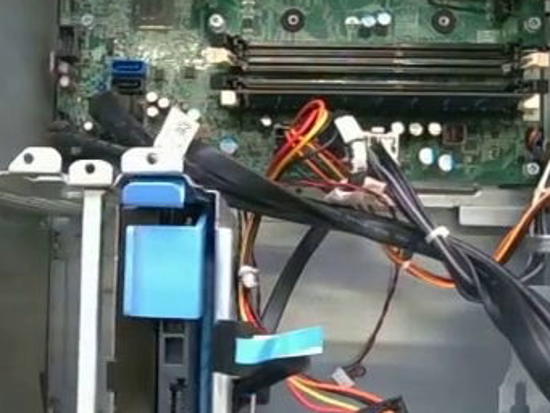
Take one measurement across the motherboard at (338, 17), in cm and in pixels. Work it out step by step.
True size ≈ 24.3 cm
Edge pixels: (60, 17), (545, 17)
Size in pixels = 545 − 60 = 485 px
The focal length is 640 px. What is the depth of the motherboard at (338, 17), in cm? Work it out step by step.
Depth = focal length × true size ÷ size in pixels = 640 × 24.3 ÷ 485 = 32.1 cm
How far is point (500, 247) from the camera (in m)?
0.299
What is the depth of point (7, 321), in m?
0.277
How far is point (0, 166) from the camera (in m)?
0.252
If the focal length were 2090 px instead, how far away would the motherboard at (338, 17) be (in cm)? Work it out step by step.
Depth = focal length × true size ÷ size in pixels = 2090 × 24.3 ÷ 485 = 104.7 cm
